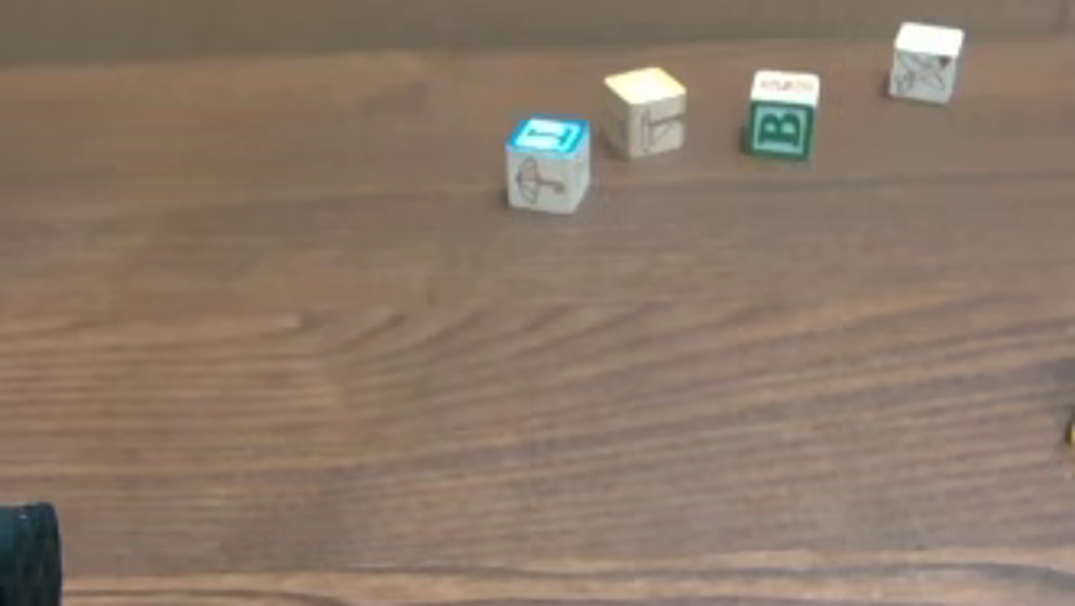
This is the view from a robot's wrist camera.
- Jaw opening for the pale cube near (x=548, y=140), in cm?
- ~3.6 cm
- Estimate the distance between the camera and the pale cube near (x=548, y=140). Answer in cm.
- ~45.4 cm
